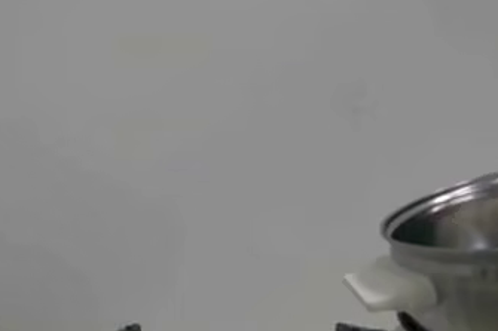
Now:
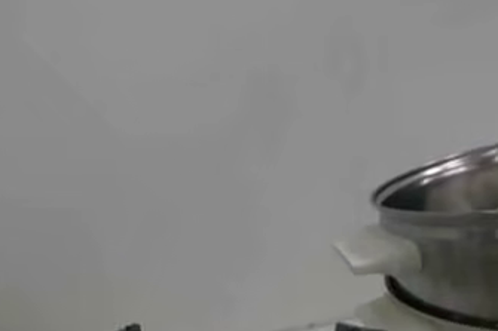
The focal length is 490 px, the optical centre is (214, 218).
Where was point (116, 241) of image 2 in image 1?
[120, 269]
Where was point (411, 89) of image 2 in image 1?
[415, 115]
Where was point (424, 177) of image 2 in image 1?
[434, 205]
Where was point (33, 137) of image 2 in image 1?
[37, 166]
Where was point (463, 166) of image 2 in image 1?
[472, 194]
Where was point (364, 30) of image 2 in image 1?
[367, 56]
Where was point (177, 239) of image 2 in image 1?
[182, 267]
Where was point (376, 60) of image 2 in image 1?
[380, 85]
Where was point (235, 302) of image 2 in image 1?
[241, 330]
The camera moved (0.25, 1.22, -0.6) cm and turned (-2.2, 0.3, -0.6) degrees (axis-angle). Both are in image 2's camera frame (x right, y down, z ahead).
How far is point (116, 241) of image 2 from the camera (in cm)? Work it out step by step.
Same point in image 1: (120, 269)
Lens distortion: small
Without the rotation = (120, 269) rotated by (2.2, -0.3, 0.6) degrees = (117, 249)
Disparity in y = 249 - 241 = 8 px, too small to triangulate
Depth by eye ~ 72.1 cm
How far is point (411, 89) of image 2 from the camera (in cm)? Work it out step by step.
Same point in image 1: (415, 115)
Lens distortion: small
Without the rotation = (415, 115) rotated by (2.2, -0.3, 0.6) degrees = (415, 98)
Disparity in y = 98 - 89 = 9 px, too small to triangulate
Depth by eye ~ 66.2 cm
